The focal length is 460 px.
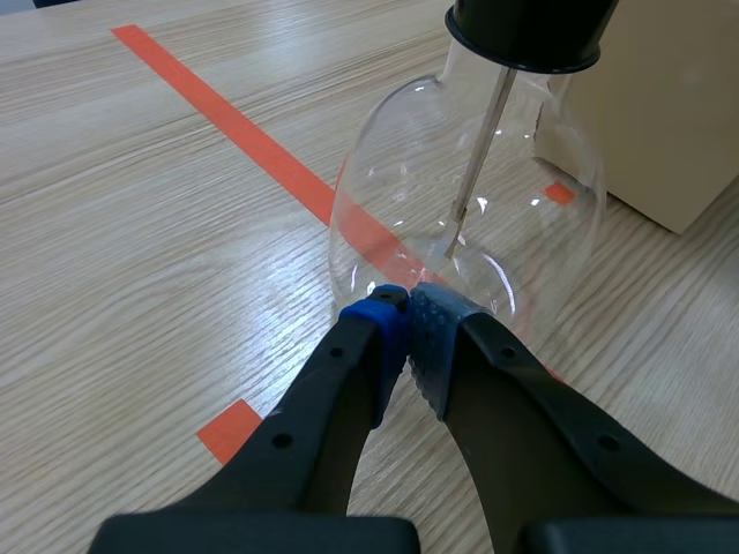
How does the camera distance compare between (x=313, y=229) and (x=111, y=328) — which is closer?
(x=111, y=328)

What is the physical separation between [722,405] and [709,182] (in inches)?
4.23

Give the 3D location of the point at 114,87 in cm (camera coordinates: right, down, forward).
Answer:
(-16.6, -12.8, 28.8)

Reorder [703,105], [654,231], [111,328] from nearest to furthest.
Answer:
[111,328] → [703,105] → [654,231]

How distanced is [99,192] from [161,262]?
0.06 metres

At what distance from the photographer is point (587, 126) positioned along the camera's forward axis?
0.25m

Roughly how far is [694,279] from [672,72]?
0.10 metres

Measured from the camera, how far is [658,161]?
0.755 ft

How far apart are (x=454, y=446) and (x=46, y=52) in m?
0.36

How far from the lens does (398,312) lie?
117 mm

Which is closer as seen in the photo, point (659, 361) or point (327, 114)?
point (659, 361)

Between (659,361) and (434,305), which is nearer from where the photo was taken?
(434,305)

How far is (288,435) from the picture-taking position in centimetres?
6.9

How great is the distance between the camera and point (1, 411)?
0.16 m

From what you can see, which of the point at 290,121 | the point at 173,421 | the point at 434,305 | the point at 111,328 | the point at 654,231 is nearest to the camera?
the point at 434,305

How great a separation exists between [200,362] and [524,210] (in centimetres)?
13.1

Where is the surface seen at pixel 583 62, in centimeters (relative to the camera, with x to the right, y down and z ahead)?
(5.1, -5.4, 10.8)

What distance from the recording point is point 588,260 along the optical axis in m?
0.23

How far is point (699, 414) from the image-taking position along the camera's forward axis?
18.1 cm

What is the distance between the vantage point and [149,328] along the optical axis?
0.18m

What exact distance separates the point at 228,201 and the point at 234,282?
0.175ft

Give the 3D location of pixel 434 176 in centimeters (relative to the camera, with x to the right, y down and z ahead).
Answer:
(1.7, -3.1, 12.9)

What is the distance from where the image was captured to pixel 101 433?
6.22 inches
